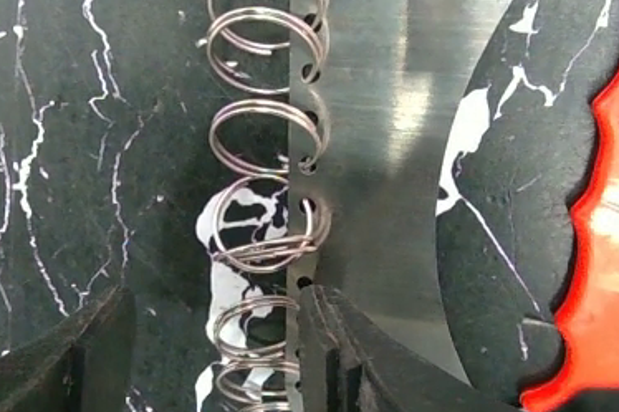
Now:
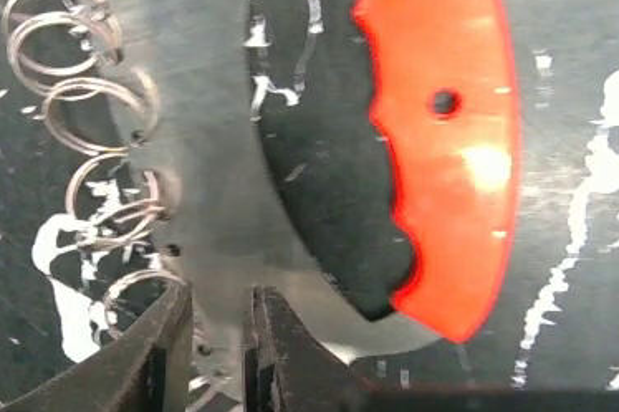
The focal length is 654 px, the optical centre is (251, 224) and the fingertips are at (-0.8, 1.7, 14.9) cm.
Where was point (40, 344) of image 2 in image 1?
[181, 320]
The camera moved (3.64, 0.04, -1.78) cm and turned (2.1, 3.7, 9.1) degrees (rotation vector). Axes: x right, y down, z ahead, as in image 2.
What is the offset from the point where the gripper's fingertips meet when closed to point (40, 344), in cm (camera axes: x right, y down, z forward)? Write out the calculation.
In image 1: (181, 320)
Lens distortion: small
With the camera's turn undone = (181, 320) rotated by (-2.1, -3.7, -9.1) degrees = (156, 359)
Disparity in x = 156 − 40 = 116 px
Pixels from centre = 156 − 251 = -95 px
Depth = (focal length × move right − pixels from centre × move ahead) ÷ disparity = (654 × 3.64 − (-95) × (-1.78)) ÷ 116 = (2380.56 − 169.1) ÷ 116 = 2211.46 ÷ 116 = 19.1 cm
Right of the camera = (x − centre x) × depth ÷ focal length = (40 − 251) × 19.1 ÷ 654 = -6.2 cm
Down from the camera = (y − centre y) × depth ÷ focal length = (344 − 224) × 19.1 ÷ 654 = 3.5 cm
Offset = (right, down, depth) − fingertips = (-6.2, 3.5, 19.1) − (-0.8, 1.7, 14.9) = (-5.4, 1.8, 4.2) cm
If I closed now, would that point be between the fingertips? no
